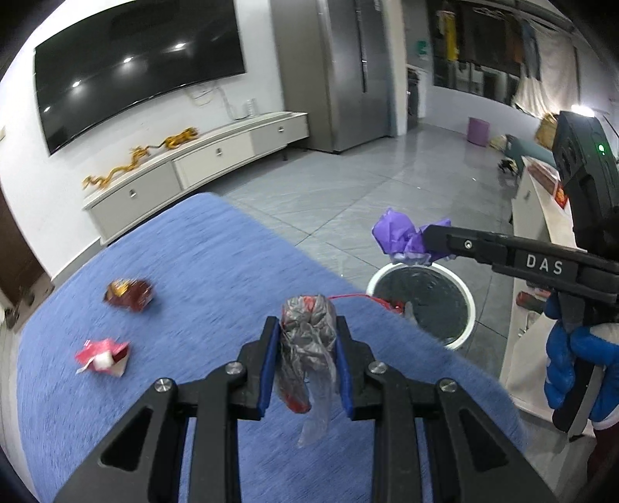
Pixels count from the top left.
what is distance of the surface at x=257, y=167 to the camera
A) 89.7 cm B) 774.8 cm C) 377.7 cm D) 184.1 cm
D) 184.1 cm
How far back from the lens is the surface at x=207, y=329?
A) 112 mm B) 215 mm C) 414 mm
B) 215 mm
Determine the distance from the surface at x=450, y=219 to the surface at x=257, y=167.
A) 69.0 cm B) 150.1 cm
B) 150.1 cm
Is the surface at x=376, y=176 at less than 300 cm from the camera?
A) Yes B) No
A) Yes
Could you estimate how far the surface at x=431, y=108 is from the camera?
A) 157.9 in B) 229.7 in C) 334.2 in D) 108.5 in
D) 108.5 in
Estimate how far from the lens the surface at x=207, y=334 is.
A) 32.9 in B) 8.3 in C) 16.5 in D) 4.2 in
B) 8.3 in
